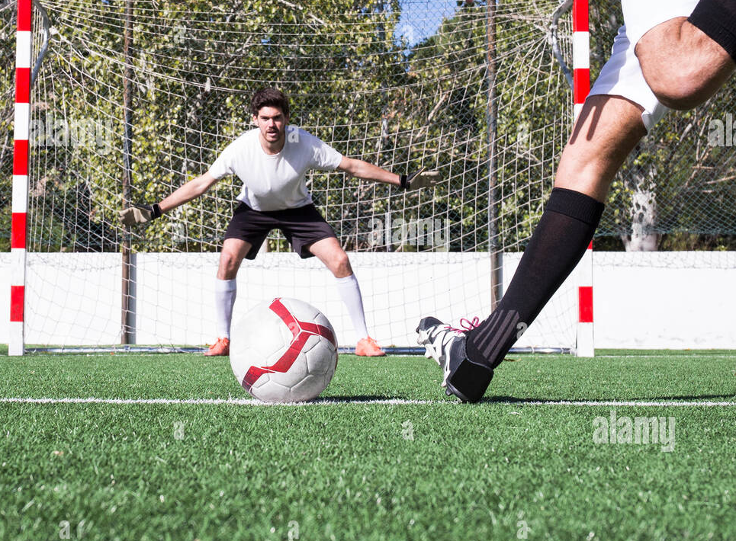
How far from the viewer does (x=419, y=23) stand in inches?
348

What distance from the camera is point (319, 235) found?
6.35 metres

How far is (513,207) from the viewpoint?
8615 millimetres

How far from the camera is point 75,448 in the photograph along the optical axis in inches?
79.2

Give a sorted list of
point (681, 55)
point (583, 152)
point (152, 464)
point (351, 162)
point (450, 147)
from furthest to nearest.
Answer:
point (450, 147) → point (351, 162) → point (583, 152) → point (681, 55) → point (152, 464)

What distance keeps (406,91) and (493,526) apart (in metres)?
8.81

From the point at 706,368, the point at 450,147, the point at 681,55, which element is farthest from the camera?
the point at 450,147

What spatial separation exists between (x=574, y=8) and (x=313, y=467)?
567 centimetres

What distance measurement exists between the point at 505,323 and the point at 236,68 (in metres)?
7.99

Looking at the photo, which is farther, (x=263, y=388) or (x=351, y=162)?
(x=351, y=162)

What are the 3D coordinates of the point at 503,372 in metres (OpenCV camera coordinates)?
(0.78, 0.59, 4.81)

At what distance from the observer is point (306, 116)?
9.56 metres

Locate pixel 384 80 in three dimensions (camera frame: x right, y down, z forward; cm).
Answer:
(19, -220, 972)

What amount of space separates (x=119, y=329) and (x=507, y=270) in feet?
14.3

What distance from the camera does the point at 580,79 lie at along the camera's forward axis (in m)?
6.15

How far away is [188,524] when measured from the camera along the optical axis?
1.32 meters

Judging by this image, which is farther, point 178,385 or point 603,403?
point 178,385

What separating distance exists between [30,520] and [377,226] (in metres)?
9.04

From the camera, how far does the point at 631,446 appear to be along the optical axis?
2.02 metres

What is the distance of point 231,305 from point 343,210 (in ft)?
11.2

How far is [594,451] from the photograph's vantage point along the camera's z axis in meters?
1.96

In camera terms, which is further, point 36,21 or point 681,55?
point 36,21

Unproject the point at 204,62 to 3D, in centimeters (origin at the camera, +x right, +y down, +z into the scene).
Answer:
(-174, -222, 904)
